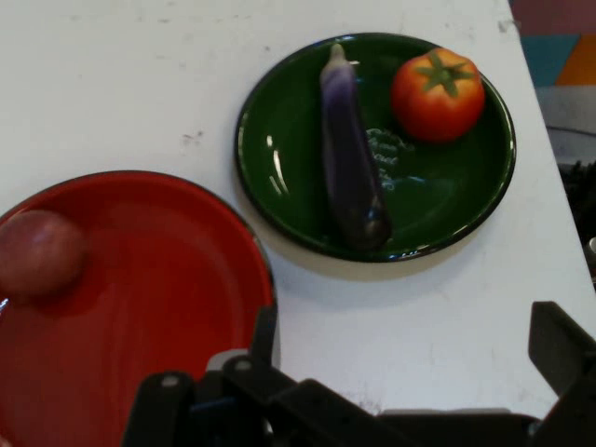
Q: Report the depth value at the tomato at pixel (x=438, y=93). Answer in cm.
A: Close to 44.0 cm.
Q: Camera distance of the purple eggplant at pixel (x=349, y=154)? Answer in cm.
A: The purple eggplant at pixel (x=349, y=154) sits about 43.0 cm away.
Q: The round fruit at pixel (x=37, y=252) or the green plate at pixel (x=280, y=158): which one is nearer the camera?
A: That's the round fruit.
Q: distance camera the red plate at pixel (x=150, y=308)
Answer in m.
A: Somewhere near 0.428 m.
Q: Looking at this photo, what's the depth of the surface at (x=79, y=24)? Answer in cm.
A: About 58.8 cm.
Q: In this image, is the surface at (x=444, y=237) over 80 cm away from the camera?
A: nope
